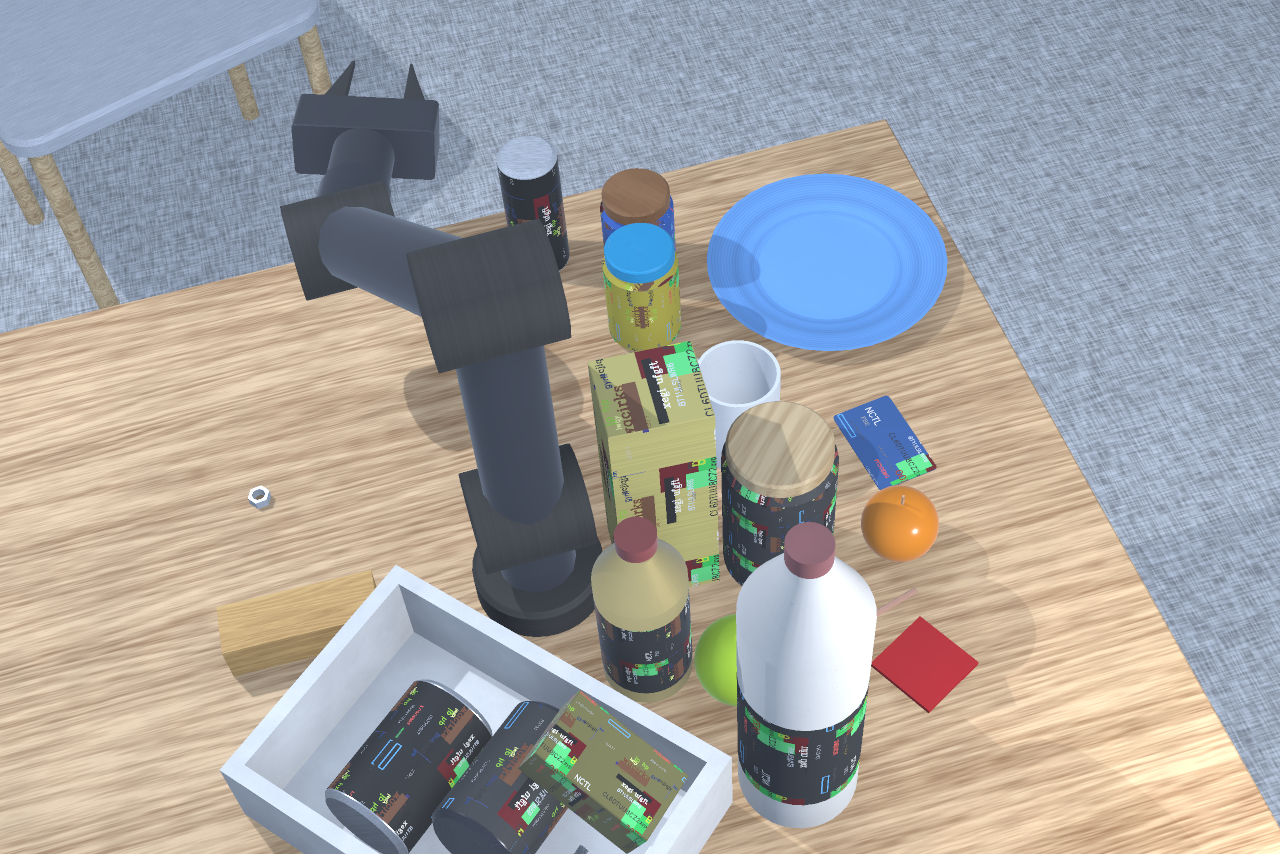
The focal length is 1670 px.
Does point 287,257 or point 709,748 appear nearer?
point 709,748

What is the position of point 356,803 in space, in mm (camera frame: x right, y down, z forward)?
(-196, 260, 1156)

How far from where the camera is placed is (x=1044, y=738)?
1.241m

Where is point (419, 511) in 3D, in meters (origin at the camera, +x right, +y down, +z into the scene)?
(-0.184, 0.070, 1.393)

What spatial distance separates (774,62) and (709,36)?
12.7 centimetres

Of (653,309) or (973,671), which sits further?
(653,309)

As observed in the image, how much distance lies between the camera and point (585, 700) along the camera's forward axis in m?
1.154

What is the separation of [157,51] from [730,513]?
48.89 inches

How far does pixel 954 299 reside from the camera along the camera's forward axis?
1.501 m

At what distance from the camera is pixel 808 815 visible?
1.191 metres

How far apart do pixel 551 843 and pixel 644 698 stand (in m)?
0.132

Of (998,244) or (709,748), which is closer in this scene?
(709,748)

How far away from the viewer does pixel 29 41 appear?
2166mm

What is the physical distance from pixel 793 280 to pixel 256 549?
53.1 centimetres

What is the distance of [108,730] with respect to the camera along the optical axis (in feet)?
4.217

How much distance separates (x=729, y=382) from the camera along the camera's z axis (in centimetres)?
140.9

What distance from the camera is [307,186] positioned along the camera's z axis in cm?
263.4
